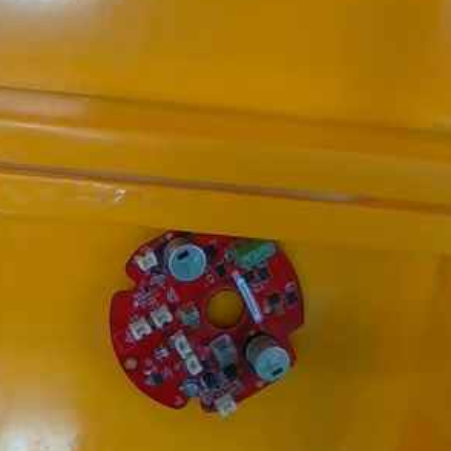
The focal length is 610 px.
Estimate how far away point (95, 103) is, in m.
0.25
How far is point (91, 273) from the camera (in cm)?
28.0
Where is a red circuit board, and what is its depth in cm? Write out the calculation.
Position in the image: (143, 339)
Edge pixels: (111, 313), (291, 331)
Size in pixels = sqrt((291 - 111)^2 + (331 - 313)^2) = 181 px
Physical size: about 8.6 cm
Depth = focal length * physical size / size in pixels = 610 * 8.6 / 181 = 29.0 cm
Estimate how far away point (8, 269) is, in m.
0.28
